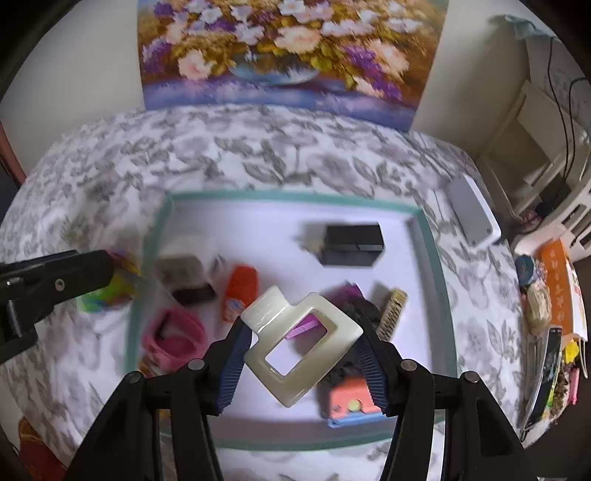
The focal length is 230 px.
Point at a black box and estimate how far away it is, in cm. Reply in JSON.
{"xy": [353, 244], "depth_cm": 19.0}
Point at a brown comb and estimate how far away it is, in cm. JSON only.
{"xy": [393, 315], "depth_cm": 18.3}
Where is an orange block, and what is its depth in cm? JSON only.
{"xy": [351, 402], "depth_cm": 14.8}
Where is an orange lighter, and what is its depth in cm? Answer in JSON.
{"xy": [240, 292], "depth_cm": 18.0}
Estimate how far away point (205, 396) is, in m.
0.061
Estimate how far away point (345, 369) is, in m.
0.163
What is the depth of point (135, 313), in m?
0.157
